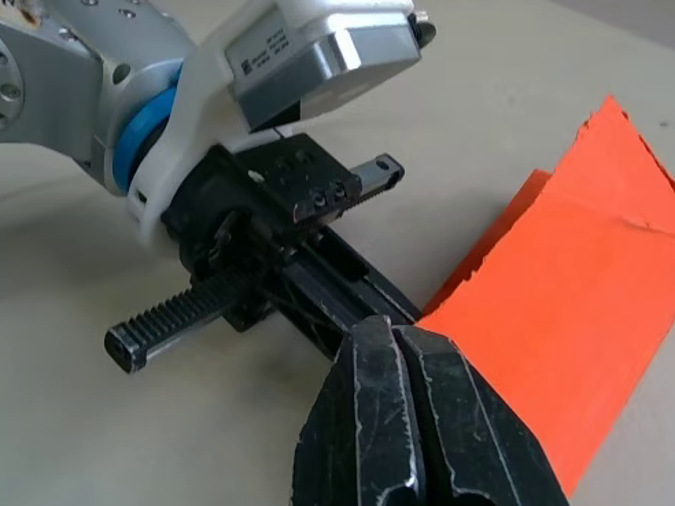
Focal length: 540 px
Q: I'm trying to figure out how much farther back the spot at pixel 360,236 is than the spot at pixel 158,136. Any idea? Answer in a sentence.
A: The spot at pixel 360,236 is farther by 51 mm.
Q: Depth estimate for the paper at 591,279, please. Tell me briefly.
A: Roughly 159 mm.
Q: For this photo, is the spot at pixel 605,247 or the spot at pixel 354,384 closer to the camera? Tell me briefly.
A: Going with the spot at pixel 354,384.
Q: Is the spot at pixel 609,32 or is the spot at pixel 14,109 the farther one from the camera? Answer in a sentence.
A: The spot at pixel 609,32 sits farther back.
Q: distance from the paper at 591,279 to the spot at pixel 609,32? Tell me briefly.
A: Straight line: 224 mm.
